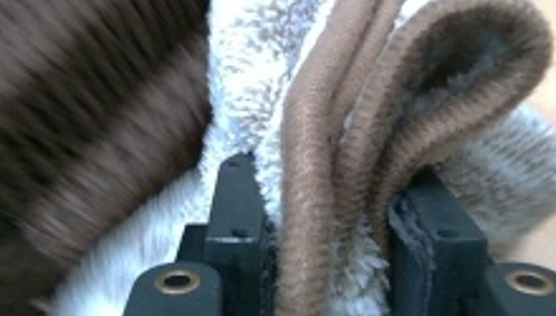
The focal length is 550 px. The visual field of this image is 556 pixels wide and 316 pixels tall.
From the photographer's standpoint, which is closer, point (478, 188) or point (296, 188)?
point (296, 188)

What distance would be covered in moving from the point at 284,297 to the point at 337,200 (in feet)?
0.057

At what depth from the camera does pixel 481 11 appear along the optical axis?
3.24 inches

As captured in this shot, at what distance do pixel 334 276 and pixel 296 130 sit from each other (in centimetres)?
2.3

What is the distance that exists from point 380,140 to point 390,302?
0.026 m

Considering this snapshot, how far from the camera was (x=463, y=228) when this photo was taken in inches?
3.03

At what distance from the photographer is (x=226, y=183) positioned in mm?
91

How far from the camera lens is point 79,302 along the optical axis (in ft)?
0.656

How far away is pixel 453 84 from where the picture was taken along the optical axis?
0.091 m

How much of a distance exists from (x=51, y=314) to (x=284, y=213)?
155 mm

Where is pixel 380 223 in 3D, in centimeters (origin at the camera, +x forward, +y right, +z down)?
(8.8, 1.6, 1.1)

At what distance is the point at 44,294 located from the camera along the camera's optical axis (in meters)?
0.195

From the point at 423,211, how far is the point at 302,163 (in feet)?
0.064

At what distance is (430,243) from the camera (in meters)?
0.076

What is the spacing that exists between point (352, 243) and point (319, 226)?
0.035 feet

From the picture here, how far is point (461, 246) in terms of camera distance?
0.074 m

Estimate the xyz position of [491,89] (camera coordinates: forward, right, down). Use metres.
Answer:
(0.087, 0.034, -0.011)

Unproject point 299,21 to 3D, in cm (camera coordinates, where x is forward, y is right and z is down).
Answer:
(9.9, 0.4, -2.4)

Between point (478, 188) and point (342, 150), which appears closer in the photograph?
point (342, 150)

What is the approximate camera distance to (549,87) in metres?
0.232
